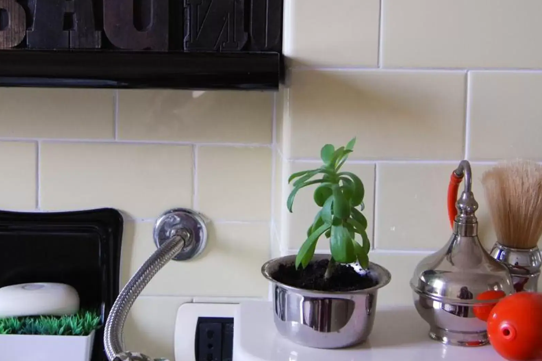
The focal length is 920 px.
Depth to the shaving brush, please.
0.721 meters
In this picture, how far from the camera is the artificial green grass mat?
0.848 meters
